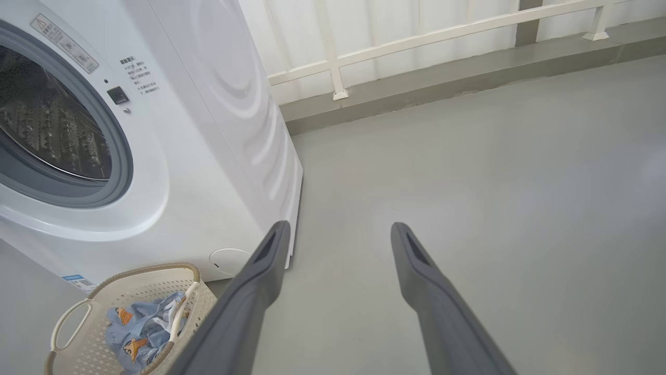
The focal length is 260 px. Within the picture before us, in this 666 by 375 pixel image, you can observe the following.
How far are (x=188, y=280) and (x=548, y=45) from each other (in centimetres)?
151.9

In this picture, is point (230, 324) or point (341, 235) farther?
point (341, 235)

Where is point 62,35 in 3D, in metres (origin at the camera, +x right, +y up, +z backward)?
(-0.337, 0.188, -0.303)

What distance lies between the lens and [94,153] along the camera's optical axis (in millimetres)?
574

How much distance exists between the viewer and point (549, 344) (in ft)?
1.224

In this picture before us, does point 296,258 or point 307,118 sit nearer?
point 296,258

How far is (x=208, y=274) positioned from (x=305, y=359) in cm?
30.0

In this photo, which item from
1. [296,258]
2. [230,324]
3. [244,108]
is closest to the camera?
[230,324]

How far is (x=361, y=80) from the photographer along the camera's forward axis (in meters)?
1.289

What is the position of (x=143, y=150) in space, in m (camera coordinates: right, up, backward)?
(-0.301, 0.057, -0.408)

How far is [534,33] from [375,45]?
2.305 ft

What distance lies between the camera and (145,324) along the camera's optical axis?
1.362 ft

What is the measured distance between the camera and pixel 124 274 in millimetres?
546

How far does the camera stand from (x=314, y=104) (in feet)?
3.996

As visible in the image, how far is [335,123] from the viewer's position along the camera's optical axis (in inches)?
45.50

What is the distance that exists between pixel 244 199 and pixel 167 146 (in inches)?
5.68

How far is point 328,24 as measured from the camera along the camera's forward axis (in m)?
1.031

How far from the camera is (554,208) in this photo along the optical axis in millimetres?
542

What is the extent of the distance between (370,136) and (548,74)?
736mm

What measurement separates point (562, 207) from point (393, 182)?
38.3 cm

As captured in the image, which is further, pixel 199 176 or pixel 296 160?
pixel 296 160

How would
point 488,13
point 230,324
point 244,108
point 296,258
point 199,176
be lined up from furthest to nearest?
point 488,13 → point 296,258 → point 244,108 → point 199,176 → point 230,324

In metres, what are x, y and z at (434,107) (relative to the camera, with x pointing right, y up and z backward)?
(0.412, 0.315, -1.041)
